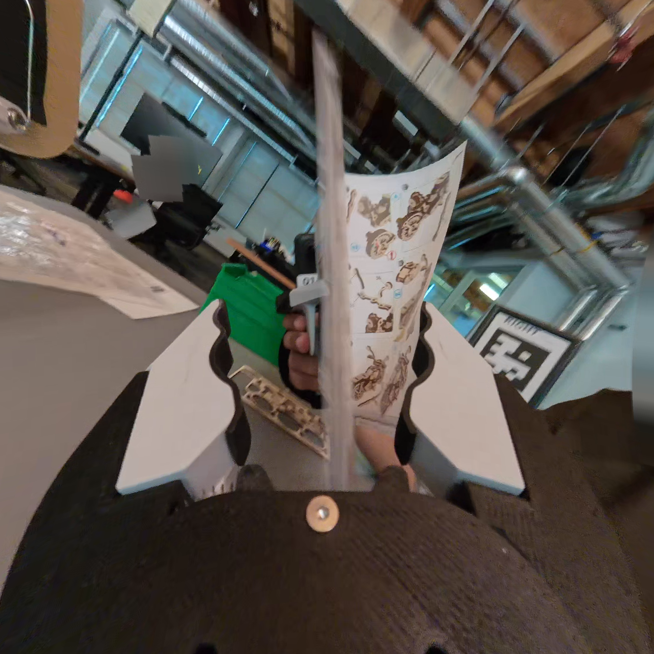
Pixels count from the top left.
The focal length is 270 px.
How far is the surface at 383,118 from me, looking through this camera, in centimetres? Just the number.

374.5

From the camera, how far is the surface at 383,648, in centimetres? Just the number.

3.7

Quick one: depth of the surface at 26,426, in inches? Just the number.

6.4

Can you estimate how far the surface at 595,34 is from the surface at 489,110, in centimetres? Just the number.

93.3

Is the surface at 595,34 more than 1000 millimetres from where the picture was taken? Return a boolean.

true

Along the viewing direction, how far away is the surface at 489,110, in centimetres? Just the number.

272.8

